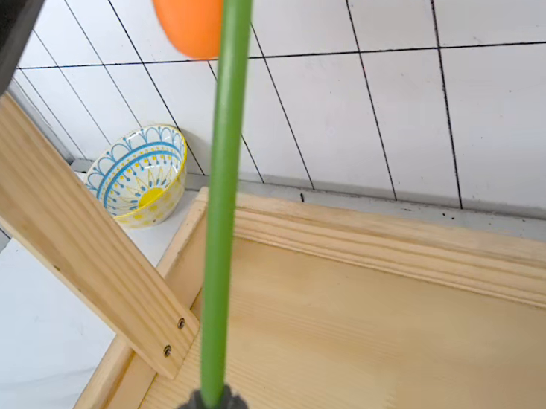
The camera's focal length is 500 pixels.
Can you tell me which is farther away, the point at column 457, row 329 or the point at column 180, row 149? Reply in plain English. The point at column 180, row 149, I'd say.
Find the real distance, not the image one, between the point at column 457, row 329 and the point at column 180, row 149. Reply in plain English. ~0.306m
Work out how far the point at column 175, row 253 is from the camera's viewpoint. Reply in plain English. Somewhere near 0.413m.
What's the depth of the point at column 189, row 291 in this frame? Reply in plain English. Estimated at 0.428m.
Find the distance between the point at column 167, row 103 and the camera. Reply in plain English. Roughly 0.509m from the viewpoint.
